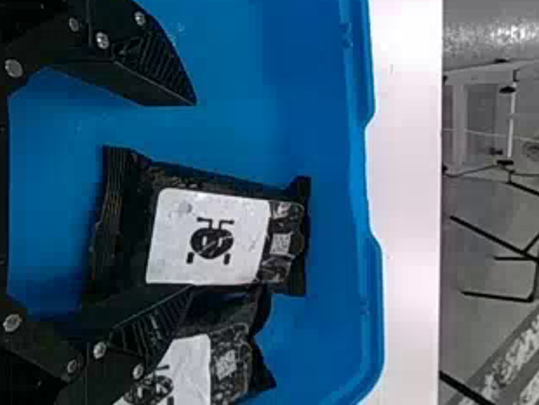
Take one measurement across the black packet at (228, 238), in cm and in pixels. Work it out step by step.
Real span ≈ 12.4 cm
Edges: (97, 224), (306, 247)
Span in pixels = √((306 - 97)² + (247 - 224)²) = 210 px
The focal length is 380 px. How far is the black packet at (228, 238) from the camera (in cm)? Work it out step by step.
Distance = focal length · real span / span in pixels = 380 · 12.4 / 210 = 22.4 cm
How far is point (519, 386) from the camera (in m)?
3.243
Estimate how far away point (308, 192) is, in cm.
26.2
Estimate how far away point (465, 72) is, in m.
1.058
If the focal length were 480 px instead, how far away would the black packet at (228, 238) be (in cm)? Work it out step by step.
Distance = focal length · real span / span in pixels = 480 · 12.4 / 210 = 28.3 cm
